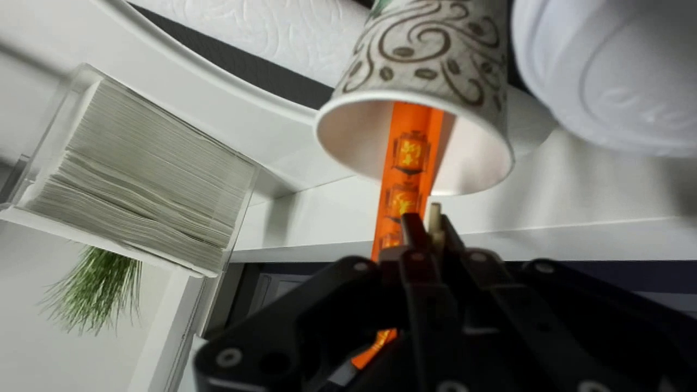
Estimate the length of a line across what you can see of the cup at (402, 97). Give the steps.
Actual size: about 7.1 cm
Edges: (331, 97), (506, 97)
Size in the image = 506 - 331 = 175 px
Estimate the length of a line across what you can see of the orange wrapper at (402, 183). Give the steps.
Actual size: about 2.6 cm
Edges: (382, 181), (431, 188)
Size in the image = sqrt((431 - 382)^2 + (188 - 181)^2) = 49 px
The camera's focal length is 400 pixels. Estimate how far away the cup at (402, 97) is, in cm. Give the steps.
Distance from the camera = focal length * actual size / size in the image = 400 * 7.1 / 175 = 16.2 cm
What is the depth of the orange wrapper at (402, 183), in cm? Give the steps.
Distance from the camera = focal length * actual size / size in the image = 400 * 2.6 / 49 = 21.2 cm
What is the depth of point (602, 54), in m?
0.08
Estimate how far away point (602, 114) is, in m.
0.10
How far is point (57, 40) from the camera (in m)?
0.43
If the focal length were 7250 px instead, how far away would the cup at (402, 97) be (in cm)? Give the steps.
Distance from the camera = focal length * actual size / size in the image = 7250 * 7.1 / 175 = 294.1 cm
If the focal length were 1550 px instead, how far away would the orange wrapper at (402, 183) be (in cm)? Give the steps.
Distance from the camera = focal length * actual size / size in the image = 1550 * 2.6 / 49 = 82.2 cm
